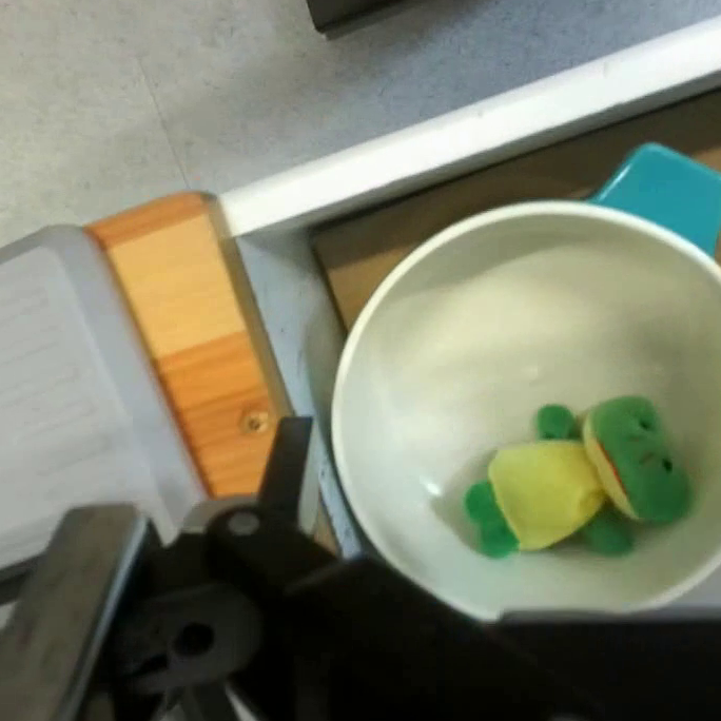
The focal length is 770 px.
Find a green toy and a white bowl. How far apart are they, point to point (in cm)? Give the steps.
Green toy: pixel (597, 464), depth ≈ 23.5 cm
White bowl: pixel (554, 306), depth ≈ 24.1 cm
Difference in the image plane ≈ 5.0 cm
Depth difference = 24.1 − 23.5 = 0.6 cm
Straight-line distance = √(difference in the image plane² + depth difference²) = √(5.0² + 0.6²) = 5.0 cm
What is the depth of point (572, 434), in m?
0.25
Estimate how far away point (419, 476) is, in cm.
24.9
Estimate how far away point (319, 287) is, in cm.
27.6
